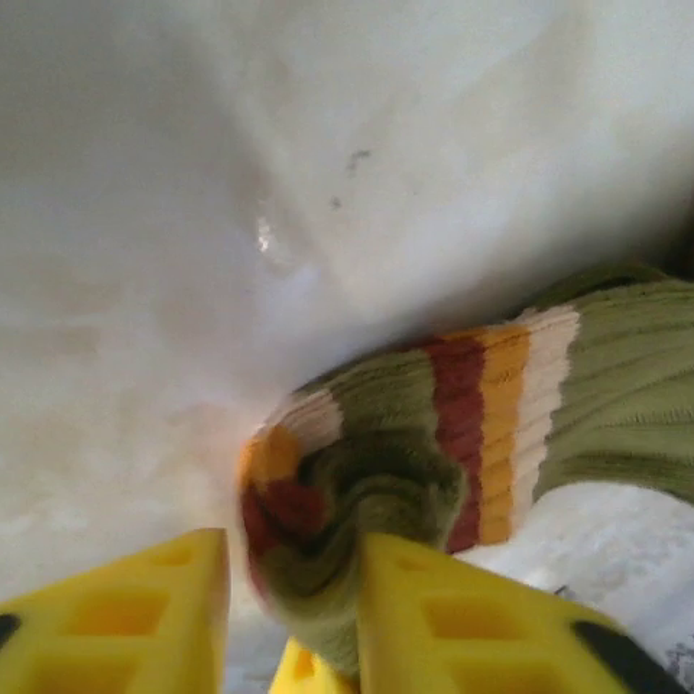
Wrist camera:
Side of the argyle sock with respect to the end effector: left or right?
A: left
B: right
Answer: B
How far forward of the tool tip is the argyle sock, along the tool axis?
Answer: 2.9 cm
